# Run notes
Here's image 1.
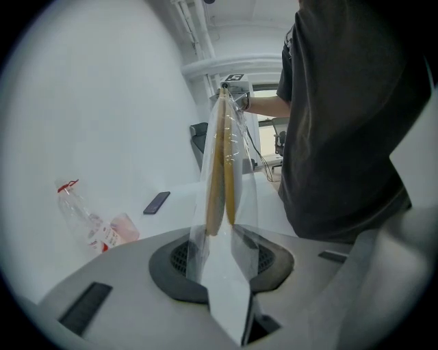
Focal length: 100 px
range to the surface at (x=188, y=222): 0.345 meters.
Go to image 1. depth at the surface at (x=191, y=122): 1.355 meters.
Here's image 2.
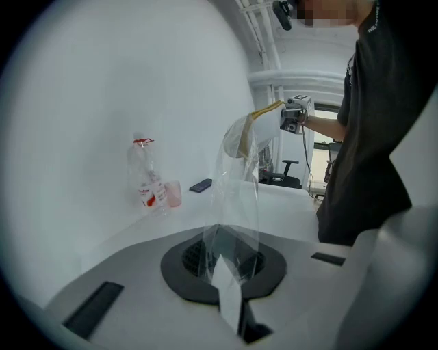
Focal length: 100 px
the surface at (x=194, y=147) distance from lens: 0.547 meters.
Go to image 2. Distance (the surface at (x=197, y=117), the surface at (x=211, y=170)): 0.355 meters.
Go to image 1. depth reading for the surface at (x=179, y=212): 0.400 meters.
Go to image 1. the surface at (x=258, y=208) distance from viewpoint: 0.335 meters.
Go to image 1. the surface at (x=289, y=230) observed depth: 0.236 meters.
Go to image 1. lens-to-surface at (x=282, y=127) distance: 1.755 meters.
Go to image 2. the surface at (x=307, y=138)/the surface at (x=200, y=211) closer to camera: The surface at (x=200, y=211).
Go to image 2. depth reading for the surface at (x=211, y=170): 0.725 meters.
